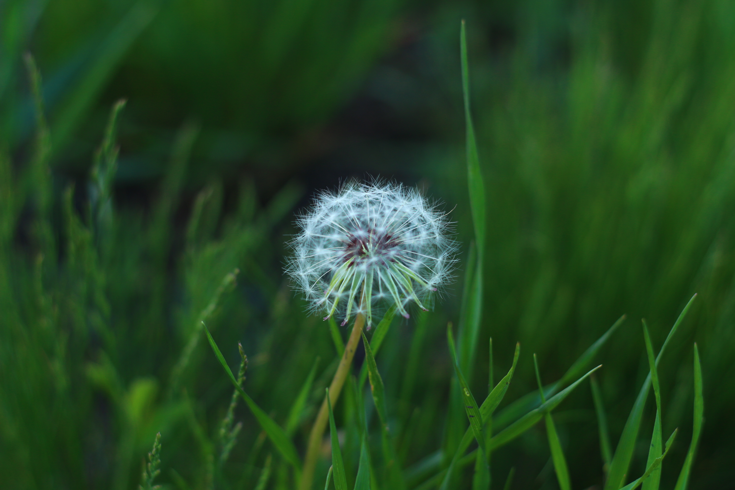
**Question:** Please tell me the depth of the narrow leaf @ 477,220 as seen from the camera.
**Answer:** 209 mm

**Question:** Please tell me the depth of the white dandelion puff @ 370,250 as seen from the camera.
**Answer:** 192 mm

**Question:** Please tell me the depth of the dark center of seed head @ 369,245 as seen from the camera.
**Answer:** 192 mm

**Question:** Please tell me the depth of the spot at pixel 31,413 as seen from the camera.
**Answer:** 265 mm

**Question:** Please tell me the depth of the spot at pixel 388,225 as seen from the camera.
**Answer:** 199 mm

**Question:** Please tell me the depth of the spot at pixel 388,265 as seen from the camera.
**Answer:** 195 mm

